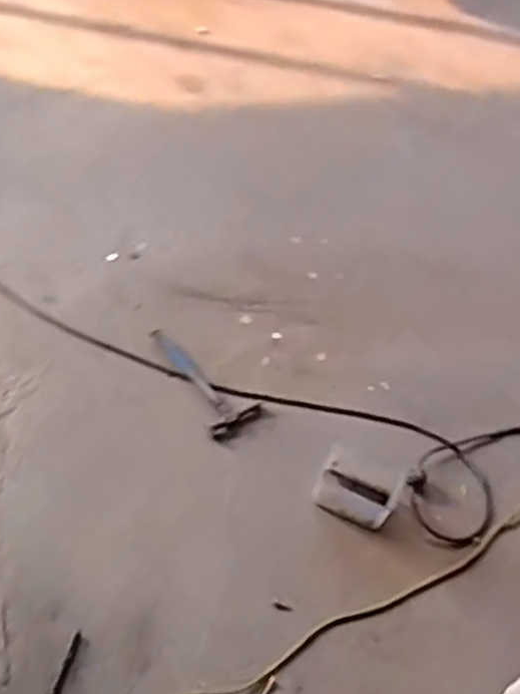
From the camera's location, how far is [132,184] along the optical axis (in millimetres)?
1825

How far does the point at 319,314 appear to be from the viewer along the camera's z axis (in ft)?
5.594

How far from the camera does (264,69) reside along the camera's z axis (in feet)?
7.486

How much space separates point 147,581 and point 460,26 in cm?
189.9

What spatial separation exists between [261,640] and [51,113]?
134.7cm

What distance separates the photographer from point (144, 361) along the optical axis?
1.635 meters

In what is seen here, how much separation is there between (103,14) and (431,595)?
1.909m

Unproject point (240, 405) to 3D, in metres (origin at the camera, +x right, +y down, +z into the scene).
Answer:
(-0.039, 0.120, 1.593)

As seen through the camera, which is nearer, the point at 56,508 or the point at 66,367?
the point at 56,508

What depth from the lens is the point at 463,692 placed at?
1.330 m

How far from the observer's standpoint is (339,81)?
7.340 ft

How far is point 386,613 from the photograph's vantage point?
1.382 metres

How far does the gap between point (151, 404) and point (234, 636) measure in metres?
0.493

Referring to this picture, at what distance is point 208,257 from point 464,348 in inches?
24.28

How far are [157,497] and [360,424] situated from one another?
1.402 ft

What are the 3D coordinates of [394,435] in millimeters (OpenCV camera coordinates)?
(264, 176, 1561)

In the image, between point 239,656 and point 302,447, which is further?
point 302,447

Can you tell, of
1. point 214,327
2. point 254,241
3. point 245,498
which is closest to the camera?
point 245,498

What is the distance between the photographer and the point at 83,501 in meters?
1.443

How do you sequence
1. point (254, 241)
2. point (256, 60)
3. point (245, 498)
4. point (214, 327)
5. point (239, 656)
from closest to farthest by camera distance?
1. point (239, 656)
2. point (245, 498)
3. point (214, 327)
4. point (254, 241)
5. point (256, 60)

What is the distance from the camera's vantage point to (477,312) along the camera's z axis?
1.674 metres

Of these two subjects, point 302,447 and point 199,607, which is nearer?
point 199,607

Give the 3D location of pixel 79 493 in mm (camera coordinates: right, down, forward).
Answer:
(-342, 278, 1453)
